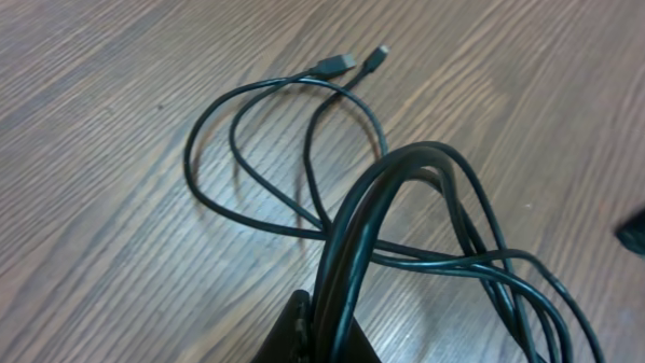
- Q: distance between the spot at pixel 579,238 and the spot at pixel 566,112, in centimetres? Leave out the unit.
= 12.4
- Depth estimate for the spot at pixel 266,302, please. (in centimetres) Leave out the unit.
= 24.9
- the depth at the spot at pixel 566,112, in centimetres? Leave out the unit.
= 34.0
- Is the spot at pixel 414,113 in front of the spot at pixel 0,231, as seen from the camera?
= no
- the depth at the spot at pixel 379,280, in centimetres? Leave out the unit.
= 26.6
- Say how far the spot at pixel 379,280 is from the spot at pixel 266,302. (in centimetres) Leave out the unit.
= 8.5
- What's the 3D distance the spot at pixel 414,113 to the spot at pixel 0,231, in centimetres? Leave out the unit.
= 32.3
